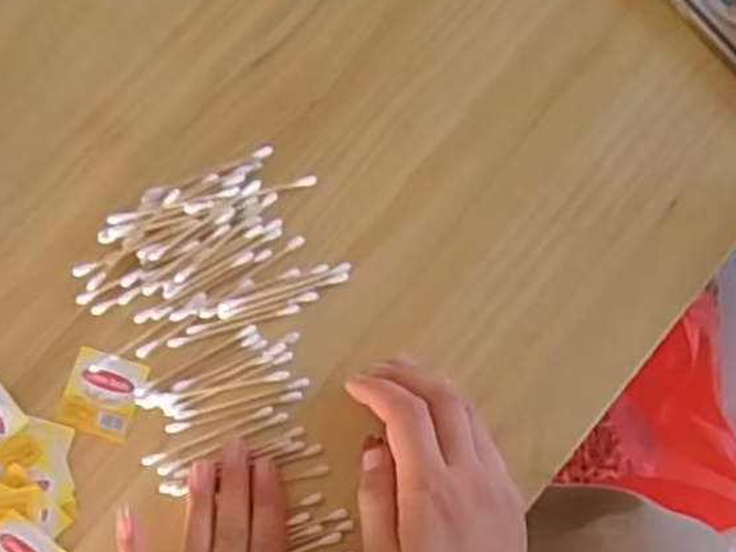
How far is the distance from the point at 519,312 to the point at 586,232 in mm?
60

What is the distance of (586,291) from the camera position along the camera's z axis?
489 mm

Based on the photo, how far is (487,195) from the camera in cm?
50.3

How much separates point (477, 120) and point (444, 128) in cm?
1.9

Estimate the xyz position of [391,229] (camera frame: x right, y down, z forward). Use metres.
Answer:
(0.013, -0.023, 0.496)

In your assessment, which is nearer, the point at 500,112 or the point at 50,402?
the point at 50,402

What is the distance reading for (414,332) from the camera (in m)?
0.48

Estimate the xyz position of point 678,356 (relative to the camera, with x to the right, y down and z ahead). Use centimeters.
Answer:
(24.0, 6.3, 67.8)

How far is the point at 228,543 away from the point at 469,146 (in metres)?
0.25

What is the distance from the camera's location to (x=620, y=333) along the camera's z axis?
1.582 feet

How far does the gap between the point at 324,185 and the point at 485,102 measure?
0.336 feet

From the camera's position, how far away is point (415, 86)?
0.52 meters

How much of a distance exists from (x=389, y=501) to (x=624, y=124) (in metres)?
0.26

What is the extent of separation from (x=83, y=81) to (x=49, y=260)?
0.347ft

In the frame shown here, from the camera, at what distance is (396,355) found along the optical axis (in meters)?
0.47

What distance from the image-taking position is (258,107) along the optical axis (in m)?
0.52

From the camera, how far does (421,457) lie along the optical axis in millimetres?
401

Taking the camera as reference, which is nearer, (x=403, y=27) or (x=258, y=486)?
(x=258, y=486)

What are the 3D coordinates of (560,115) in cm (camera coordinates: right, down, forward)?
(10.8, -8.6, 51.7)

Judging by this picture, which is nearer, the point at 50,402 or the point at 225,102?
the point at 50,402

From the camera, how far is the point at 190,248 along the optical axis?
490 millimetres
